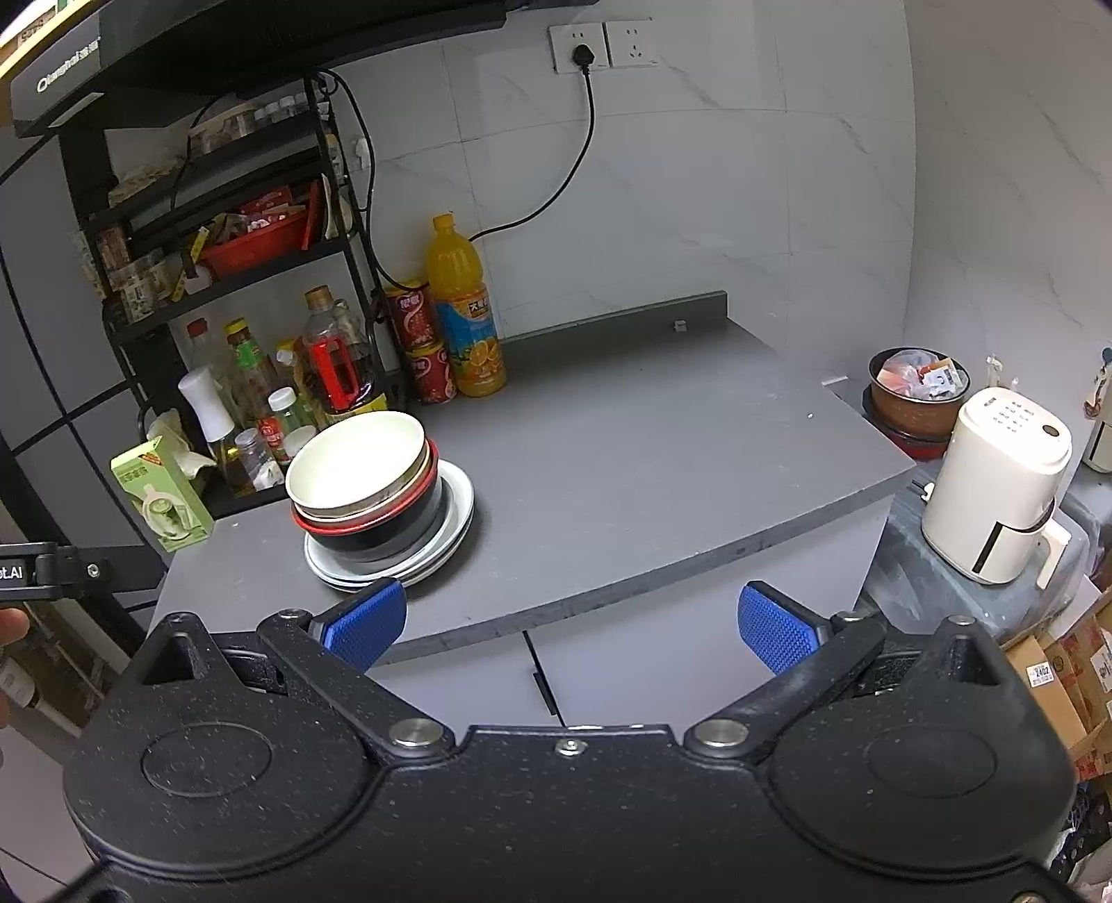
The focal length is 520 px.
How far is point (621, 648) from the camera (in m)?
0.543
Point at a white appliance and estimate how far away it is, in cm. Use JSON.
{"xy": [990, 503], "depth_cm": 52.6}
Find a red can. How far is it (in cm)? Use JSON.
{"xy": [430, 365], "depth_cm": 77.5}
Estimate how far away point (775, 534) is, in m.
0.512
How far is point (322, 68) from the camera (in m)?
0.490
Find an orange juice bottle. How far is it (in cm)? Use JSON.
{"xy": [457, 287], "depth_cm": 69.2}
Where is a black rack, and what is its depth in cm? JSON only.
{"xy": [144, 349], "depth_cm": 60.4}
